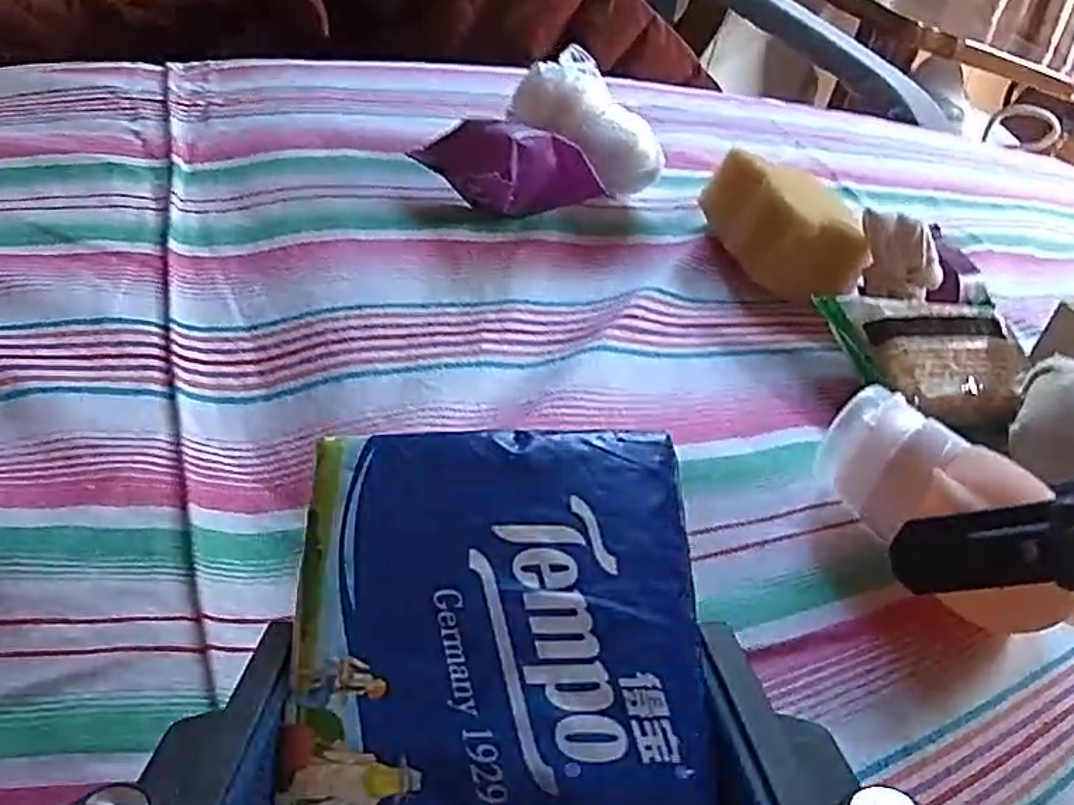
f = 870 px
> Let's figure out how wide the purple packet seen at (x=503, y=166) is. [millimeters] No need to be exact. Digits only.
34
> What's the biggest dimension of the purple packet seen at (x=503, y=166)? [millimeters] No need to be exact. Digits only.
71
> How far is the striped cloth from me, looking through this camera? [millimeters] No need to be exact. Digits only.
260
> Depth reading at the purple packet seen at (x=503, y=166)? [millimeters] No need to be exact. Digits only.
296
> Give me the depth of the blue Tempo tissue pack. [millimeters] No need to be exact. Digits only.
93
